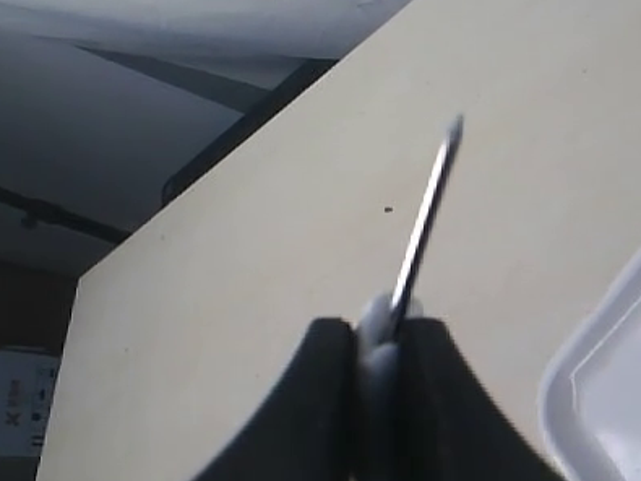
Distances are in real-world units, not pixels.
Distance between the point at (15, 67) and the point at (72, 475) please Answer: Close to 0.653 metres.
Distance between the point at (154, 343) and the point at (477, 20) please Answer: Close to 0.495 metres.
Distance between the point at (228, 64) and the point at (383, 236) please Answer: Close to 0.708 metres.
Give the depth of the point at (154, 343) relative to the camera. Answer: That's 0.866 metres.
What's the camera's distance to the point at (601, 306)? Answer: Looks like 0.385 metres.
